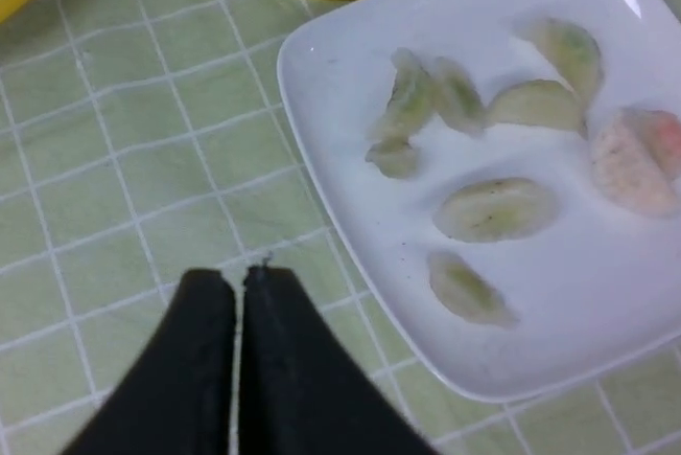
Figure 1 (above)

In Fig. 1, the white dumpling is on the right.
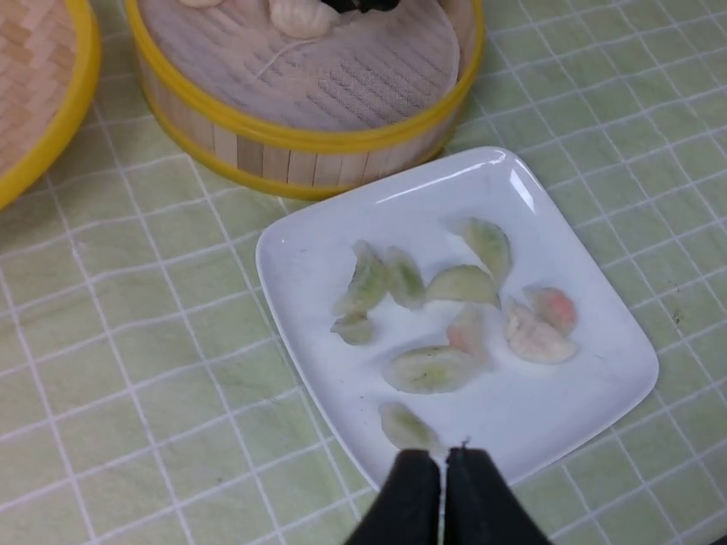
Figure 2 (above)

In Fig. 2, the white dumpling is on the right.
